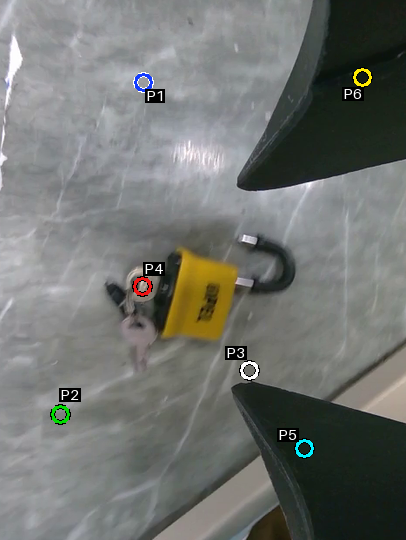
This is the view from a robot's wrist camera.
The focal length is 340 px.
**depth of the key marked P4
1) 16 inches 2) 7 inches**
2

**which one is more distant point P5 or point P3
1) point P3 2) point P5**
1

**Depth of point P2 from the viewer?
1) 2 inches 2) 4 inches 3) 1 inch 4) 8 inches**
4

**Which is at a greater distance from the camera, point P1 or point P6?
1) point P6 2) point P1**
2

